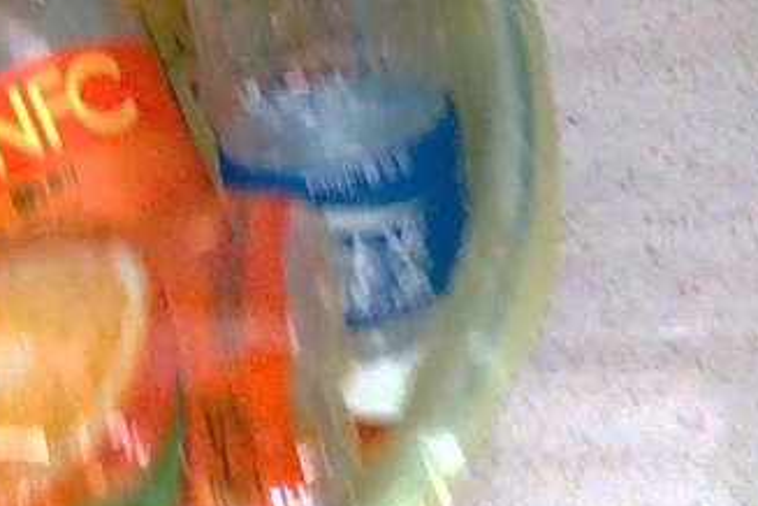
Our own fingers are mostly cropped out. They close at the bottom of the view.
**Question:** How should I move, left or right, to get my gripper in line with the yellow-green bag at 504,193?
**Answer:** right

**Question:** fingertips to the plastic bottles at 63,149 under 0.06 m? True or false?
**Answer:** false

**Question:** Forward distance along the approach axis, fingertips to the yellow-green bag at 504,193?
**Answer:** 0.094 m

